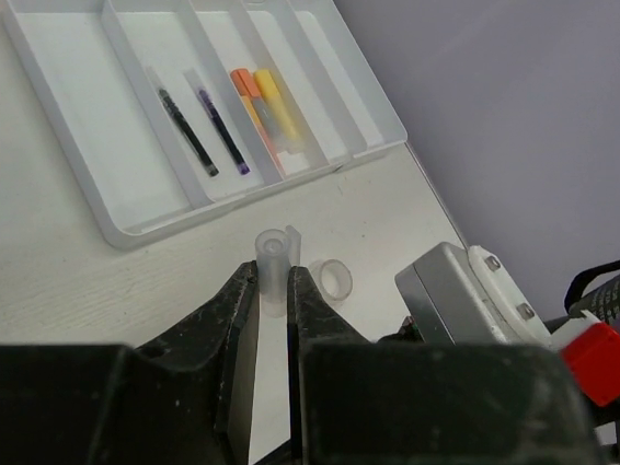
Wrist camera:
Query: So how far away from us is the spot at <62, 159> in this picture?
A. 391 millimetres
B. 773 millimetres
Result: A.
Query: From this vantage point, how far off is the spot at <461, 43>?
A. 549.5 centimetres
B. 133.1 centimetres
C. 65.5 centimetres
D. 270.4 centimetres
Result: C.
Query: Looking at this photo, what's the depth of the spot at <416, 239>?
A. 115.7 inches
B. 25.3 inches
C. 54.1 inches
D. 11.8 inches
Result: B.
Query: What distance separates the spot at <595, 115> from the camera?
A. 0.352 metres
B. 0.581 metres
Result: B.
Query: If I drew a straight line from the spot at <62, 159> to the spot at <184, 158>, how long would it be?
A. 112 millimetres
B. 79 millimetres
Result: A.
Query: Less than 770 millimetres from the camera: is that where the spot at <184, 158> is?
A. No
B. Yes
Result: B.
